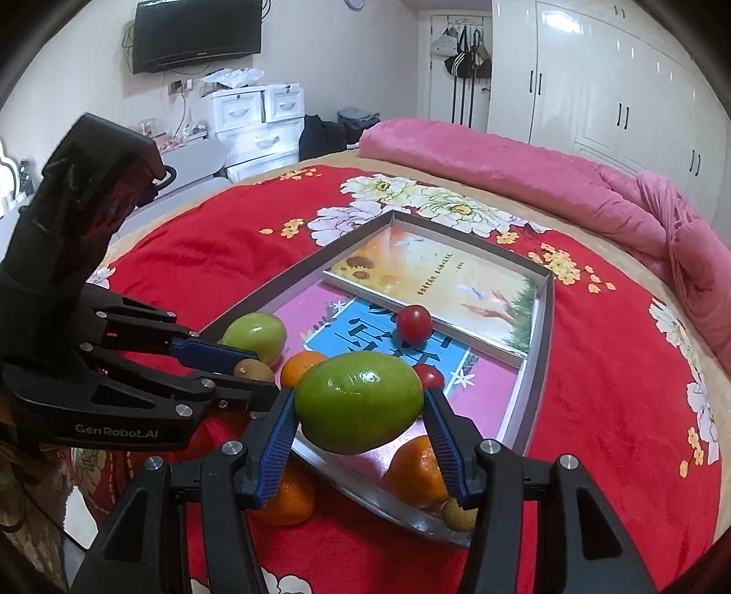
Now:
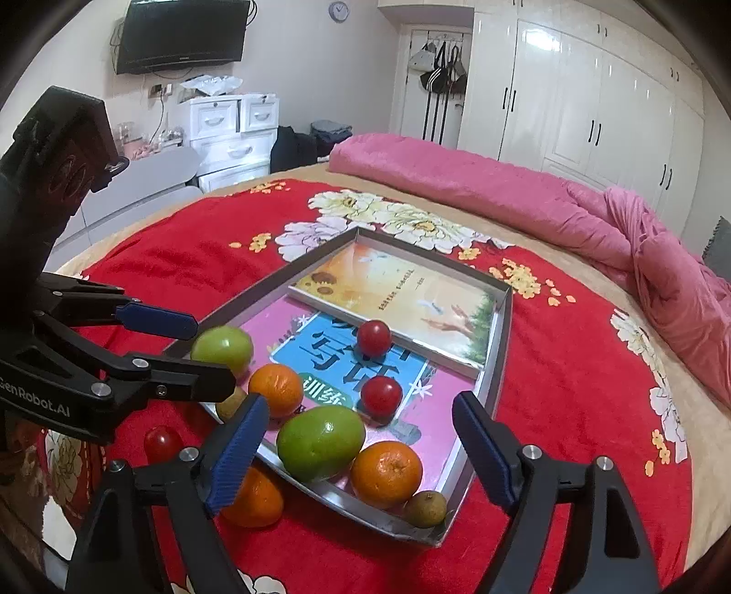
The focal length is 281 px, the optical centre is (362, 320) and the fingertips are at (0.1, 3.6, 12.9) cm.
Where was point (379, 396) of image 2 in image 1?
[420, 385]
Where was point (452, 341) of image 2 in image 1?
[494, 327]
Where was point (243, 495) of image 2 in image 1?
[278, 490]
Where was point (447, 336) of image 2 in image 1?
[489, 323]
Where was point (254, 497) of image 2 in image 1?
[285, 494]
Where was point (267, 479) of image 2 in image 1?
[300, 476]
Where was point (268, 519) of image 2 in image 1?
[298, 517]
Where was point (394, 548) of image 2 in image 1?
[429, 550]
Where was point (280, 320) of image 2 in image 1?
[314, 306]
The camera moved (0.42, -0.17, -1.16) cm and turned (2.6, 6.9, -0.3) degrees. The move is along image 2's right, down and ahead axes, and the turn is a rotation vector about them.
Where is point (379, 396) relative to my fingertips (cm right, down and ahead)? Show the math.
Same point in image 1: (420, 385)
Lens distortion: small
Corrected for the turn = (420, 385) rotated by (-2.6, -6.9, 0.3) degrees = (385, 398)
Parallax in x = 385 - 379 = 6 px, too small to triangulate
Depth by eye ≈ 18.5 cm
Right of the camera ≈ 1.1 cm
Down from the camera ≈ 5.2 cm
Offset = (right, down, depth) - fingertips = (1.1, 5.2, 18.5) - (0.1, 3.6, 12.9) = (1.0, 1.6, 5.6) cm
Is that point where the fingertips would close? no
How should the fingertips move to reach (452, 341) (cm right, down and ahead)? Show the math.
Same point in image 1: (494, 327)
Lens distortion: small
Corrected for the turn = (494, 327) rotated by (-2.6, -6.9, 0.3) degrees = (455, 340)
Parallax in x = 455 - 452 = 3 px, too small to triangulate
Depth by eye ≈ 24.7 cm
Right of the camera ≈ 8.2 cm
Down from the camera ≈ 1.9 cm
Offset = (right, down, depth) - fingertips = (8.2, 1.9, 24.7) - (0.1, 3.6, 12.9) = (8.1, -1.7, 11.8) cm
Is that point where the fingertips would close? no
